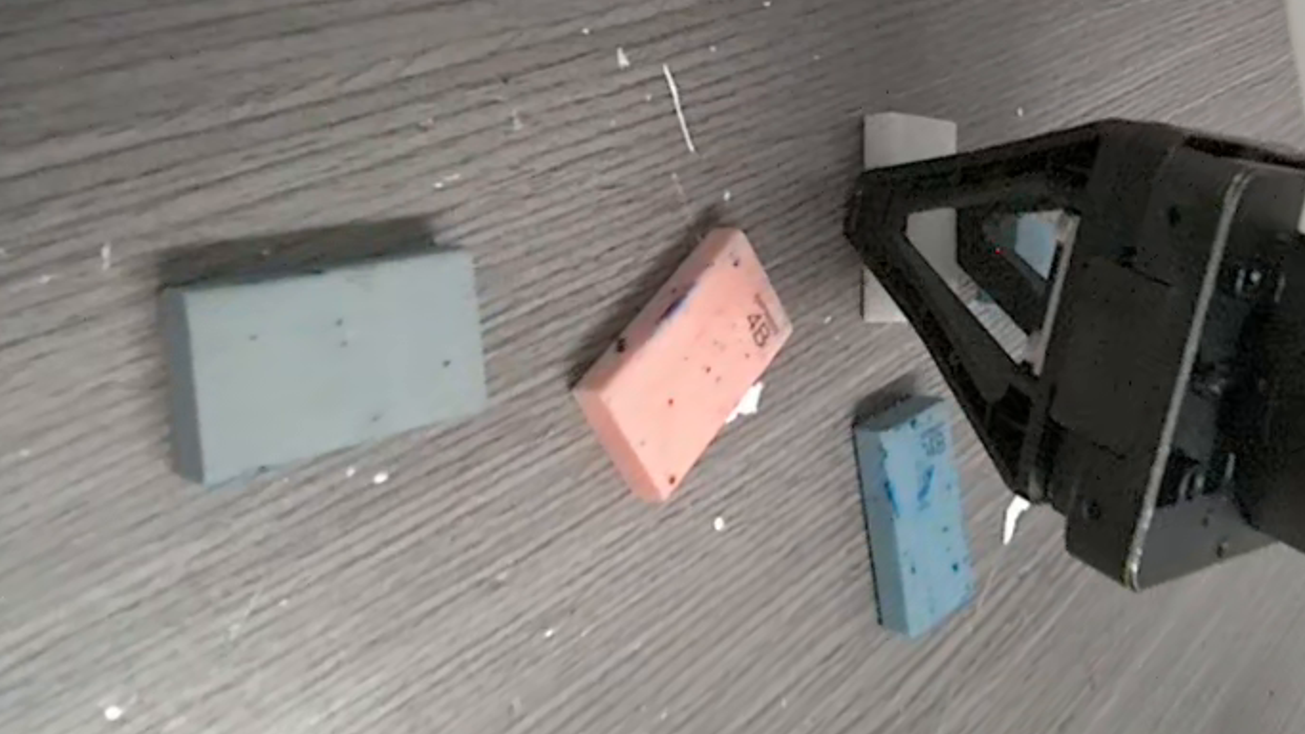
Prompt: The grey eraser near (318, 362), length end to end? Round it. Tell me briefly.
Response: Roughly 5 centimetres.

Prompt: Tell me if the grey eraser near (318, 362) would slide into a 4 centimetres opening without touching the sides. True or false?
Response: True.

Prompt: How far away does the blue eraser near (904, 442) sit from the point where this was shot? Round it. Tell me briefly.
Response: About 29 centimetres.

